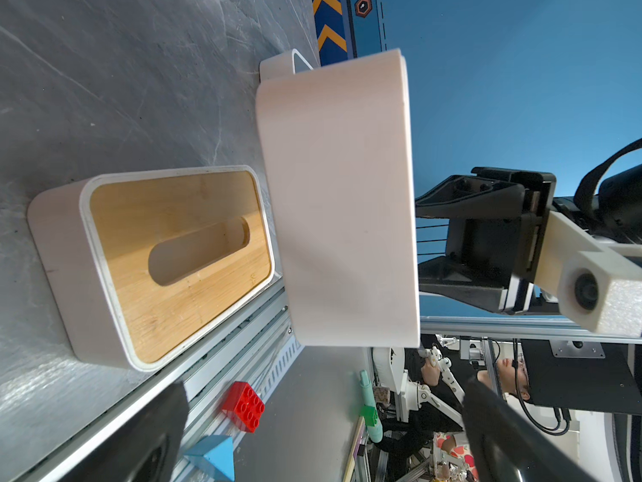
### Can you tell if the point at column 344, row 290 is more than 26 centimeters away from the camera?
no

### Report the depth value at the point at column 332, row 276. Use centimetres. Just the number.
12.7

### How distant is the point at column 585, row 57 from the point at column 237, row 1? Use centimetres. Just the number.
69.4

### Is it the point at column 36, row 322 or the point at column 316, row 313 that's farther from the camera?
point at column 36, row 322

### How far off is the point at column 215, row 466 from whoever took this picture? Use centimetres. Just the number.
28.0

### Say the depth of the point at column 585, row 57. Use centimetres. Just the number.
57.9

### From the point at column 215, row 466, how far is the point at column 36, row 322? Use centimetres. Just the number.
19.5

